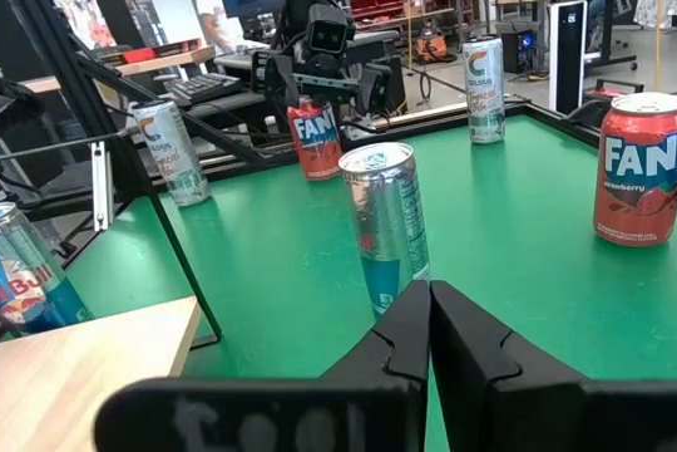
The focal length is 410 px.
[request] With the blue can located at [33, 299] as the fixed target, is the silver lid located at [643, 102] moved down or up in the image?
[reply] down
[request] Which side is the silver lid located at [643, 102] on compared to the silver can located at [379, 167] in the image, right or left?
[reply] right
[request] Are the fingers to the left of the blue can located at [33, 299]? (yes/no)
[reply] no
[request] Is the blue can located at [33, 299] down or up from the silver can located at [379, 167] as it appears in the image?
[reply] down
